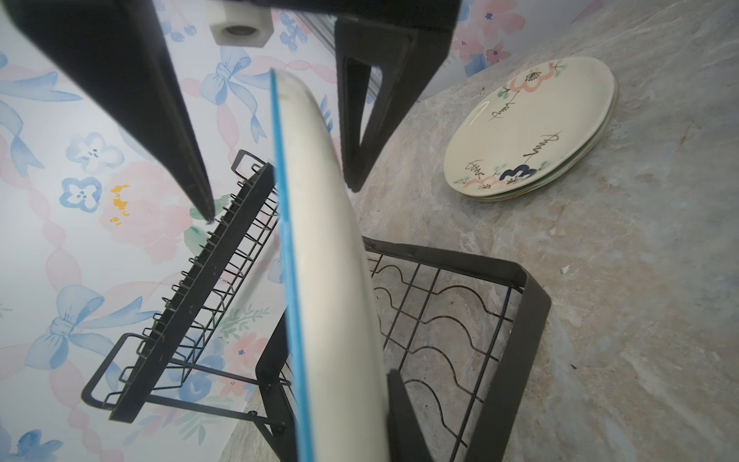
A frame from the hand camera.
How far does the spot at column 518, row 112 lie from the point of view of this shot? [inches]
about 14.2 inches

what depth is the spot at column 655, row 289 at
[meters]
about 0.193 meters

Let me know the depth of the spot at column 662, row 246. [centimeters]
about 20.1 centimeters

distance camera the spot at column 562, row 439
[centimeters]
about 19.2 centimeters

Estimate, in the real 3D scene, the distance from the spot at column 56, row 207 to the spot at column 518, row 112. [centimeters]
about 77.6 centimeters

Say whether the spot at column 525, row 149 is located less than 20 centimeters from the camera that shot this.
no

